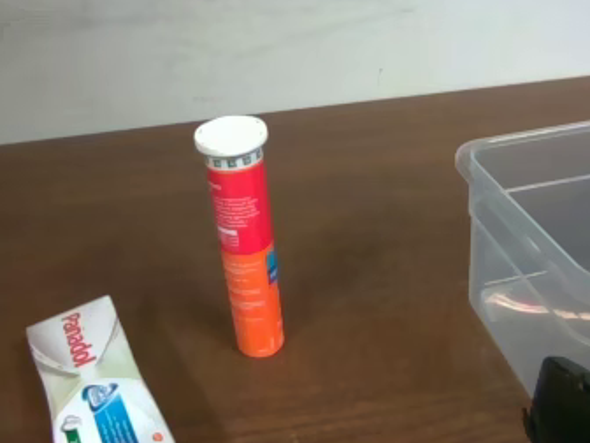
To bring the box at <113, 442> to the horizontal middle of the image, push it to the right.
Since the box at <113, 442> won't move, the white cap at <230, 136> must go to the left in the image to meet it.
Vertical direction of the white cap at <230, 136> from the box at <113, 442> in the frame: up
